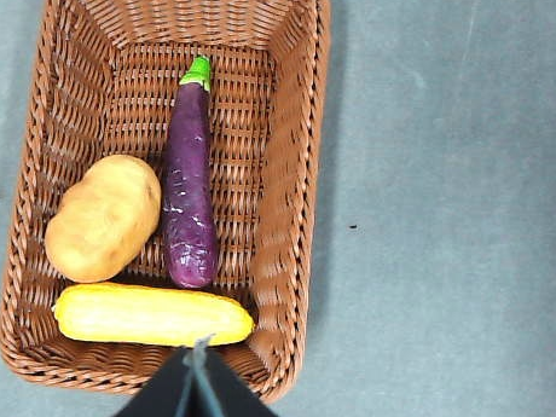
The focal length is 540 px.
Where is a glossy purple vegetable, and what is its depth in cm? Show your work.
Location: (189, 224)
Endpoints: (183, 77), (192, 287)
Apparent size = √((192 − 183)² + (287 − 77)²) = 210 px
Real size ≈ 15.3 cm
Distance from the camera = focal length × real size / apparent size = 540 × 15.3 / 210 = 39.3 cm
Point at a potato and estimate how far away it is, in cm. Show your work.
Location: (100, 229)
Endpoints: (57, 268), (152, 172)
Apparent size = √((152 − 57)² + (268 − 172)²) = 135 px
Real size ≈ 8.9 cm
Distance from the camera = focal length × real size / apparent size = 540 × 8.9 / 135 = 35.6 cm
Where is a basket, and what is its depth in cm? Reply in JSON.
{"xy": [125, 27], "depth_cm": 41.6}
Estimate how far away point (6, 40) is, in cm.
44.8
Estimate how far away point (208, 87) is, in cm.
39.4
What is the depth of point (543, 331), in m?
0.390
